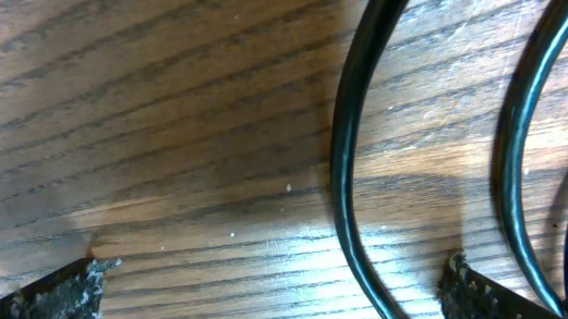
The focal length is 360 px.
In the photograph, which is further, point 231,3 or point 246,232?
point 246,232

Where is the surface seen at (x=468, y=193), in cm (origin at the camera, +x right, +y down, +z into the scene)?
(4.4, 0.8, 8.5)

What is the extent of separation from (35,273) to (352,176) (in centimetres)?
9.0

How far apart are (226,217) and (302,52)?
43 mm

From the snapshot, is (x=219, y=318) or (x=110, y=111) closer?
(x=110, y=111)

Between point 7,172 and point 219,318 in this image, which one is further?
point 219,318

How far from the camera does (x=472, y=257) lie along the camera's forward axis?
9.4 centimetres

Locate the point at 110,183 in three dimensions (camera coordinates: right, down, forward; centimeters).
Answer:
(-4.1, 0.6, 8.3)

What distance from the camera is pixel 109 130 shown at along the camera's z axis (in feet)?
0.25

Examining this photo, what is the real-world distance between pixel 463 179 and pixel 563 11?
0.124 ft

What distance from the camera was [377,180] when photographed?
0.08m

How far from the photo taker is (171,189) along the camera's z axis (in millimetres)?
84

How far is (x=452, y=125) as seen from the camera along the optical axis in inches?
3.06

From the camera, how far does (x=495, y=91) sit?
7.5 cm

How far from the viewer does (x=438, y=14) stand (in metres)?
0.07

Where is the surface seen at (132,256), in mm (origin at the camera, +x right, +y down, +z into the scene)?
(-40, 26, 93)

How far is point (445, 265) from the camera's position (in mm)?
95

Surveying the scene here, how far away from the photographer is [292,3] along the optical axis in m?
0.07

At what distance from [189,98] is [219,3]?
0.066 ft

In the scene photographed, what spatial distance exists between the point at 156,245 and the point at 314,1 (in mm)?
70
